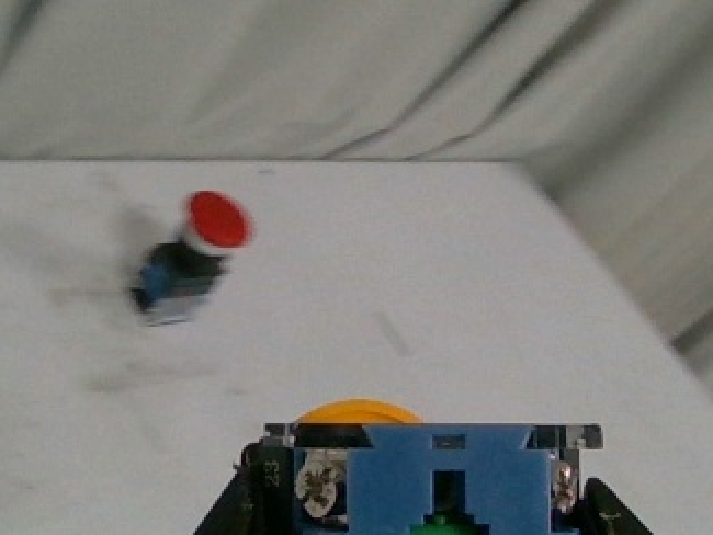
[request] Work out how far the point at [60, 29] is from the camera's viewpoint. Use millimeters.
[reply] 401 mm
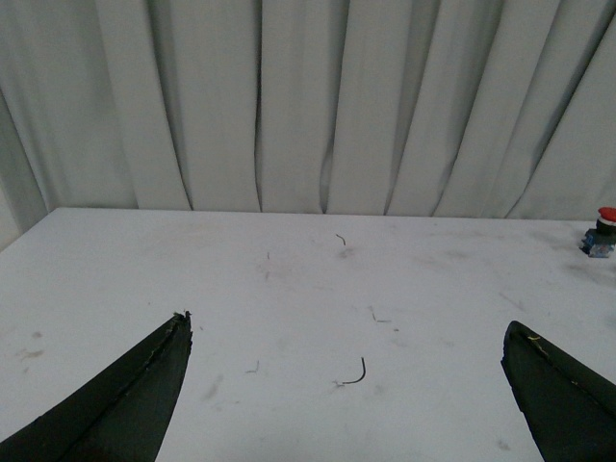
[request] Work out how far the point at [25, 30] is from the camera's viewpoint. Use millimeters.
[reply] 511 mm
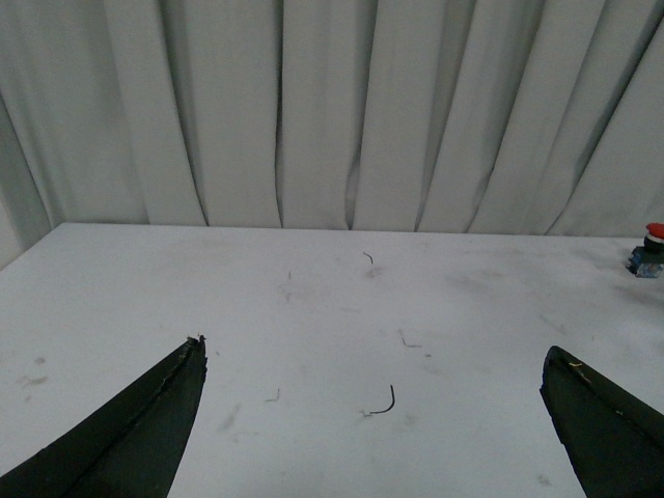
[request] Work out how far the point at [326, 39] is from the camera's viewpoint. Use millimeters.
[reply] 514 mm
